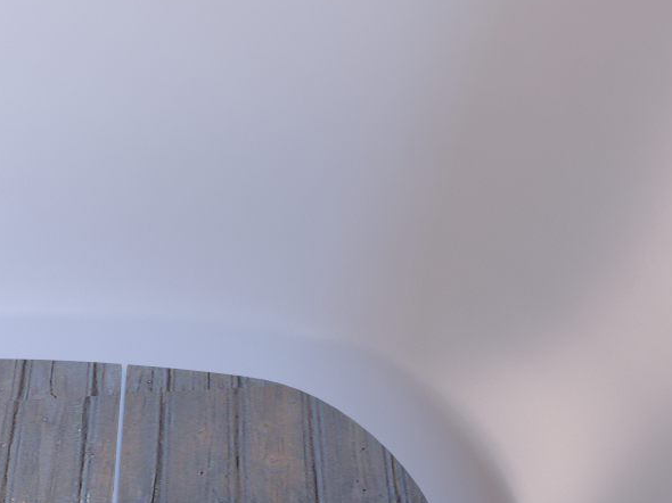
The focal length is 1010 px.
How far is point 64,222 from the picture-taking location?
120 centimetres

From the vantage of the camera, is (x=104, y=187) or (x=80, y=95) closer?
(x=80, y=95)

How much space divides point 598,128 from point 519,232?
147 millimetres

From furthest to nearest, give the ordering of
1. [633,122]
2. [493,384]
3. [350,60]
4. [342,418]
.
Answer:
[342,418] > [493,384] > [350,60] > [633,122]

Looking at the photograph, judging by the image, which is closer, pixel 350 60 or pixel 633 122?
pixel 633 122

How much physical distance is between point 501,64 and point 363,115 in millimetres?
159

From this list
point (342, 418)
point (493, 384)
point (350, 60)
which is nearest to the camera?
point (350, 60)

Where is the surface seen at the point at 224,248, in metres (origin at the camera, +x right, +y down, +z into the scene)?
(-0.13, 0.00, 1.20)

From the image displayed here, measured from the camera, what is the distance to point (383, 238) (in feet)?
3.77

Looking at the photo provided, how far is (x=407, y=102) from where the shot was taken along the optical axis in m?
1.05

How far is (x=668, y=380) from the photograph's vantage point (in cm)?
96

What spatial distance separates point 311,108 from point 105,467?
48cm

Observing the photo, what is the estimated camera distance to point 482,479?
112 centimetres

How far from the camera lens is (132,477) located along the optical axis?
115cm

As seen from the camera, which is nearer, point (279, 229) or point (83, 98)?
point (83, 98)

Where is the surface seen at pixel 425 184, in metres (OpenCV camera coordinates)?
(0.10, -0.07, 1.10)

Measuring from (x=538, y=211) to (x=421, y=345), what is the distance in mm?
226

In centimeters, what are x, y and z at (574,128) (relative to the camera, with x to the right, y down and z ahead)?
(23, -12, 98)

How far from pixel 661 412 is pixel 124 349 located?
24.8 inches

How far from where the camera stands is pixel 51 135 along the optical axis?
1.13 m

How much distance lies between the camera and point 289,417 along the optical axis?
1198 mm

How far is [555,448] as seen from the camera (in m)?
1.07

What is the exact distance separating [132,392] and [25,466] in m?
0.15
